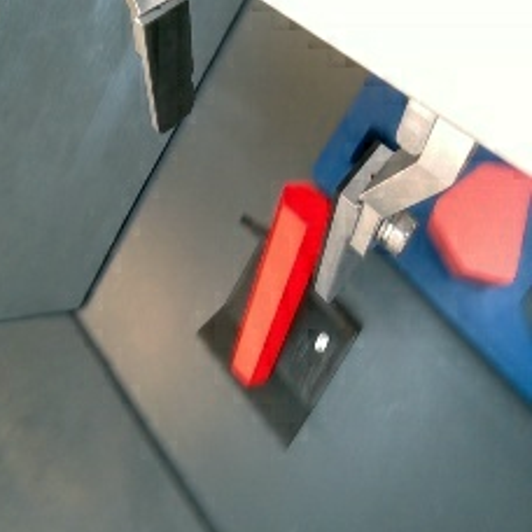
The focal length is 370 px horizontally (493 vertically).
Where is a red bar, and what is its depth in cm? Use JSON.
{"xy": [295, 243], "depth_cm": 25.8}
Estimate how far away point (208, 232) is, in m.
0.413
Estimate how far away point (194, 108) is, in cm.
43.3
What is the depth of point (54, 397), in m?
0.424
